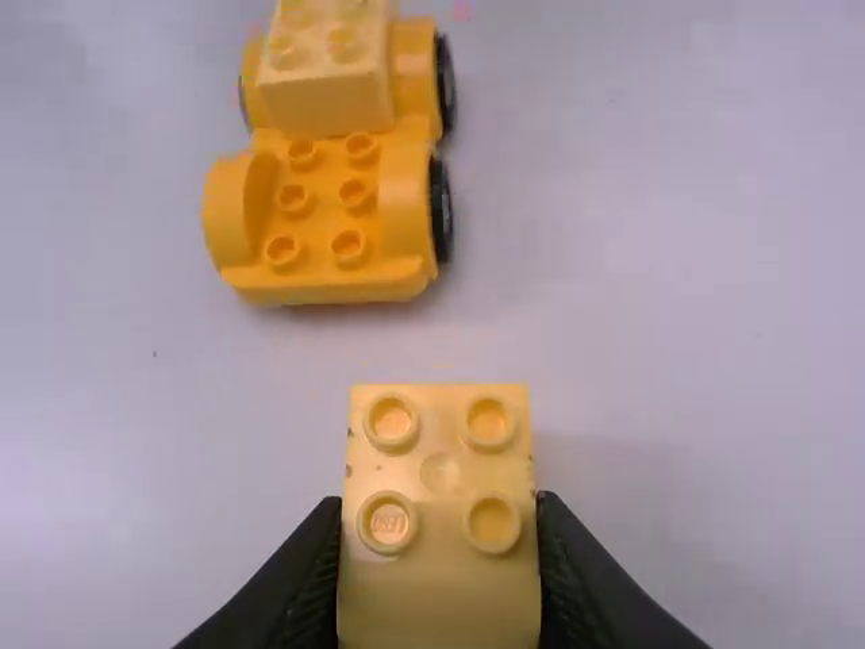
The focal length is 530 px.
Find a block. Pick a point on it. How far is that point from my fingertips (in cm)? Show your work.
Where the fingertips would meet: pixel (437, 525), depth ≈ 9.5 cm
Block: pixel (439, 534), depth ≈ 8.4 cm
Forward = object depth - fingertip depth = 8.4 - 9.5 = -1.1 cm
Right of the fingertips ≈ 0.0 cm
Down from the fingertips ≈ -0.2 cm
Total distance = √(forward² + right² + down²) = √((-1.1)² + 0.0² + (-0.2)²) = 1.1 cm
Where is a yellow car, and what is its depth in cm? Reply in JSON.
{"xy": [331, 212], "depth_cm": 13.2}
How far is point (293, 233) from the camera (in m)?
0.131
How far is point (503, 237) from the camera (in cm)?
14.7
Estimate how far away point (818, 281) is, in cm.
12.9
